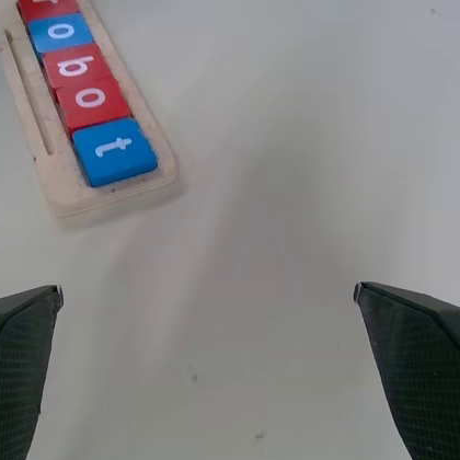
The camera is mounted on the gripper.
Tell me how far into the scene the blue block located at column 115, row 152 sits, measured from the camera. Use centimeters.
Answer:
18.8 cm
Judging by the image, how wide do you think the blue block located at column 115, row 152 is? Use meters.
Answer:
0.031 m
